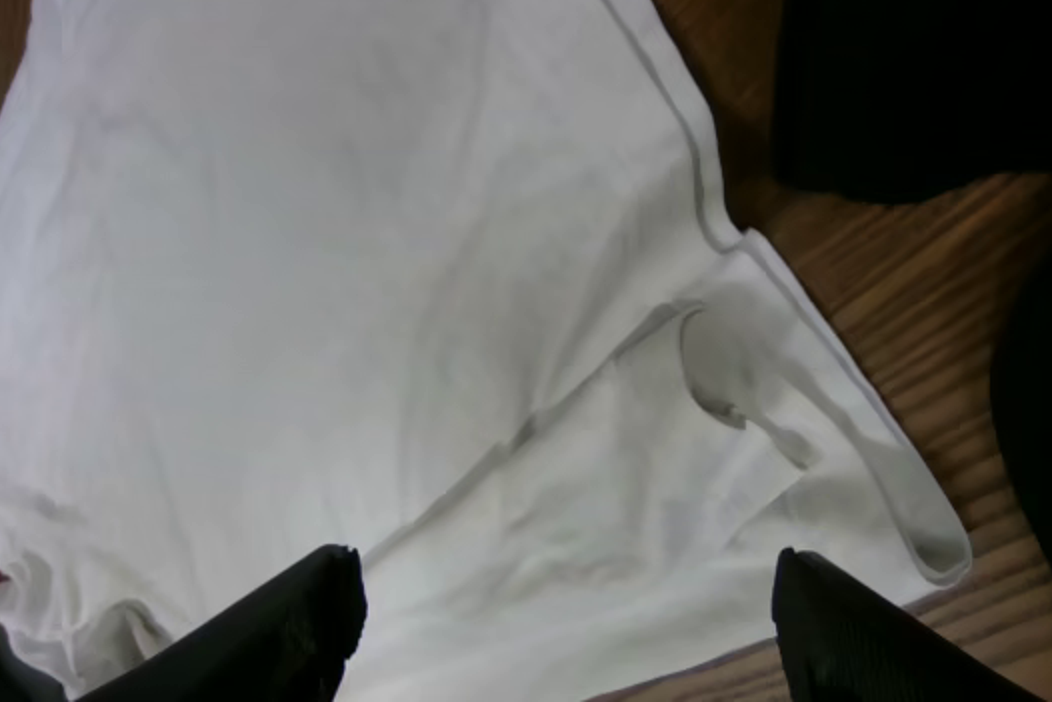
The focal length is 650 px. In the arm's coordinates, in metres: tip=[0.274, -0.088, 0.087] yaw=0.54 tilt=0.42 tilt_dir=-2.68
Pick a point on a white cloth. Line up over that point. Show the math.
White cloth: pixel (345, 225)
Where the gripper would land: (718, 340)
Offset right in the image ~ -0.130 m
Offset up in the image ~ 0.020 m
Image right, in the arm's axes = (cos(yaw), sin(yaw)) = (cos(0.54), sin(0.54)) = (0.858, 0.514)
Image up, in the arm's axes = (-sin(yaw), cos(yaw)) = (-0.514, 0.858)
Move = offset right * image right + offset up * image up = -0.130 * (0.858, 0.514) + 0.020 * (-0.514, 0.858) = (-0.122, -0.050) m
New position = tip + move = (0.274, -0.088) + (-0.122, -0.050) = (0.152, -0.138) m
Distance to move = sqrt((-0.122)**2 + (-0.050)**2) = 0.132 m
Lined up before the move (within 0.02 m)? 0.132 >= 0.02, so no
